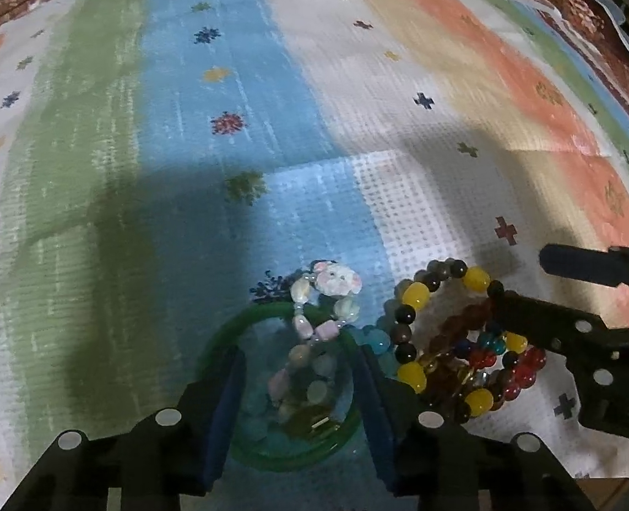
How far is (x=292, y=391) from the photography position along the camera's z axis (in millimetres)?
135

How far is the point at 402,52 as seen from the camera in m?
0.251

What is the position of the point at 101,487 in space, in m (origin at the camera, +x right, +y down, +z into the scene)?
(-0.051, 0.056, 0.055)

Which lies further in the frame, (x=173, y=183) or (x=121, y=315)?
(x=173, y=183)

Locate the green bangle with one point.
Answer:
(238, 329)

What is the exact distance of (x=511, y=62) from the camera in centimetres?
29.3

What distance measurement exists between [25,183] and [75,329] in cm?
11.3

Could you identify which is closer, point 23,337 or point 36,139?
point 23,337

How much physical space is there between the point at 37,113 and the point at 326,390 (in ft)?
0.925

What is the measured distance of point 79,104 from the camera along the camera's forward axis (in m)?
0.187

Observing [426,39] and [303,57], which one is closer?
[303,57]

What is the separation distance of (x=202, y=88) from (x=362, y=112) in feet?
0.360

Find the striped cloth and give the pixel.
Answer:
(431, 92)

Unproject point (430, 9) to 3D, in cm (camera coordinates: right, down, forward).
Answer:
(14.5, -30.1, 31.5)

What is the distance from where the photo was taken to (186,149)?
7.12 inches

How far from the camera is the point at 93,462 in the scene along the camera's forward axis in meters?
0.058

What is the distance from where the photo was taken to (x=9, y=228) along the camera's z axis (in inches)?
5.61

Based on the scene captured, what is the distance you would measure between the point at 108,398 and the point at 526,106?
15.08 inches

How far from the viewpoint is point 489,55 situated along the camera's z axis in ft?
0.939
